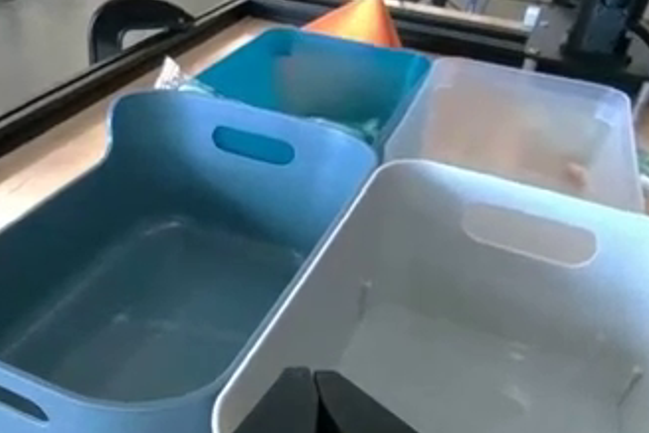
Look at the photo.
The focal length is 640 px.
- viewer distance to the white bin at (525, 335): 31cm.
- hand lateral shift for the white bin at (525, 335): Right by 12cm.
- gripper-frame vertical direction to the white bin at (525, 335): Down.
